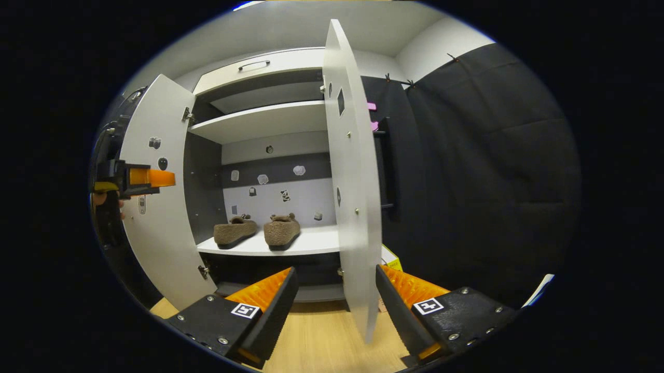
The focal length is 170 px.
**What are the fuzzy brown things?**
A pair of shoes or slippers

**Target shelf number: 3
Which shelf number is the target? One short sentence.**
The target is shelf number 3.

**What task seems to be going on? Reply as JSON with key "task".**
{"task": "handling footwear in a cabinet"}

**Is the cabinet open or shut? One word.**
Open

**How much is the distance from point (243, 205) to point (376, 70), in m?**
1.566

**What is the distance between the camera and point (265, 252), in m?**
0.424

